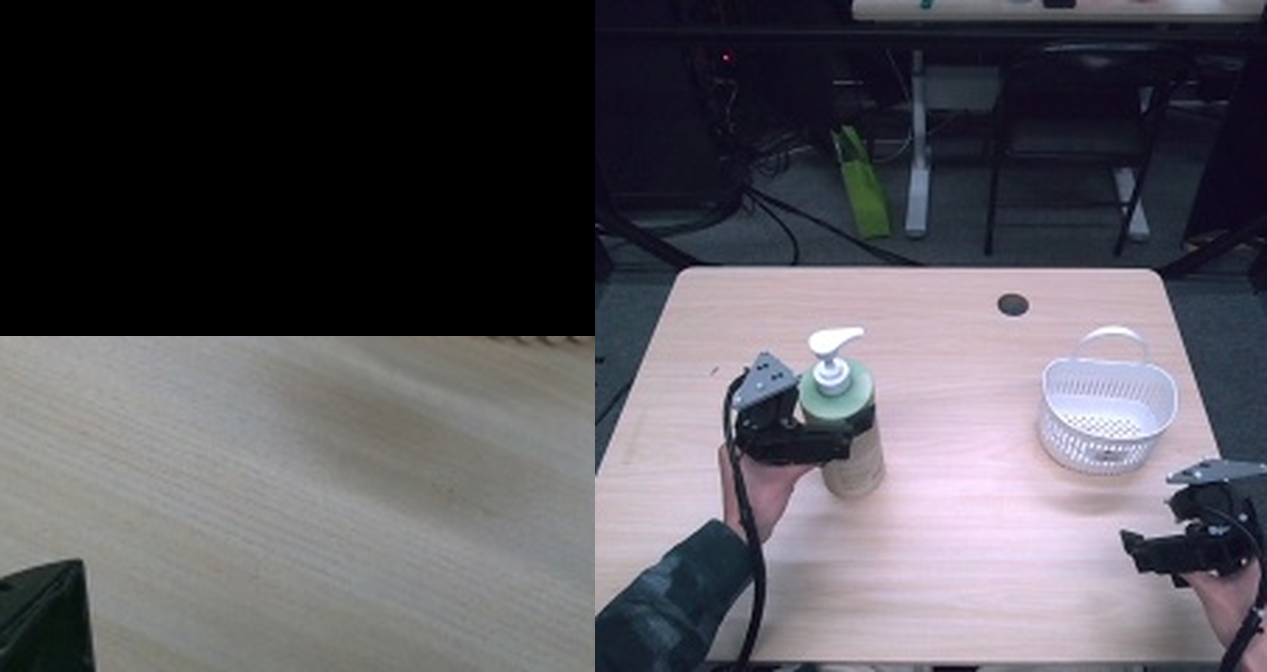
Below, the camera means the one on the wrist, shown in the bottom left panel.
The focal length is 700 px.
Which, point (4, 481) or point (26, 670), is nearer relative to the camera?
point (26, 670)

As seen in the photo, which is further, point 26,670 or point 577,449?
point 577,449

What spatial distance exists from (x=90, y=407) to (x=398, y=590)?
9.4cm

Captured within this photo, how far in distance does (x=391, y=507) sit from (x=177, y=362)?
0.070 meters

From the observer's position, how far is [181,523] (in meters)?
0.177

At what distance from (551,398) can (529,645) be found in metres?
0.066

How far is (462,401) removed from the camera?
0.602ft

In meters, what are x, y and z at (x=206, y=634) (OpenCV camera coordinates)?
(-0.022, 0.031, 0.166)

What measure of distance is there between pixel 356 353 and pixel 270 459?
3.8cm

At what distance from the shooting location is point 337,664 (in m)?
0.162

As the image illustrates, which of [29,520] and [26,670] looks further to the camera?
[29,520]

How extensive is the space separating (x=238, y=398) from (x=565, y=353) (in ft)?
0.291

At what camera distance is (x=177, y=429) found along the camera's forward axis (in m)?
0.186

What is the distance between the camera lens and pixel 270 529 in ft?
0.572

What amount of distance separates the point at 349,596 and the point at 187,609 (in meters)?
0.039

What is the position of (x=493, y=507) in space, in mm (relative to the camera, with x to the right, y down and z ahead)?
(50, 1, 173)

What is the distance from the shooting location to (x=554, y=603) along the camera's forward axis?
163mm

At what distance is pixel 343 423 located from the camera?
7.22 inches

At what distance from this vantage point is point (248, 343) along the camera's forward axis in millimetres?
194

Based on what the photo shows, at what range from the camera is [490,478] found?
17.5 cm

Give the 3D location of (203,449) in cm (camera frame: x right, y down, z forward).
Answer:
(-2.4, -1.4, 18.3)
